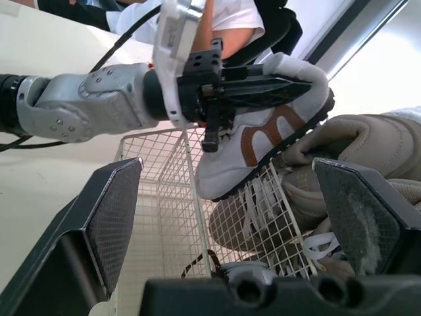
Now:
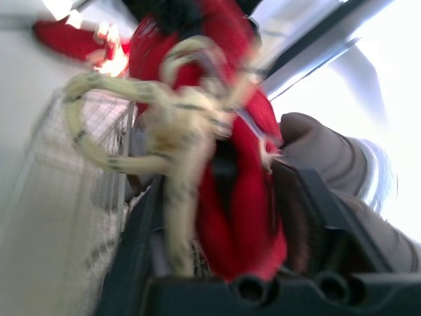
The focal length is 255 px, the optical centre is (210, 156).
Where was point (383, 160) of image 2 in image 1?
out of view
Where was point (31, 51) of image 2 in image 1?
hidden
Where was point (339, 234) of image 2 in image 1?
on the gripper
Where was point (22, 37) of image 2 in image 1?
hidden
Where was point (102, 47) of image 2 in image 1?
hidden
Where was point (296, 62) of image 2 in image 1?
[346, 36]
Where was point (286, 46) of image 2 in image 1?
[331, 23]
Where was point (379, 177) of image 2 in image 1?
out of view
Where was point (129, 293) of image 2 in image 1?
on the gripper
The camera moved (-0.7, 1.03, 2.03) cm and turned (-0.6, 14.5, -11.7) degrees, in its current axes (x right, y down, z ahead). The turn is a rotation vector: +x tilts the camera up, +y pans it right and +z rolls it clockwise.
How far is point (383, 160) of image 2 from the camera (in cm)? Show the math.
Same point in image 1: out of view, so can't triangulate
Estimated depth ≈ 18.9 cm
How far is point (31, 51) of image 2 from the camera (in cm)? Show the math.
Same point in image 1: hidden, so can't triangulate
Estimated depth ≈ 37.4 cm
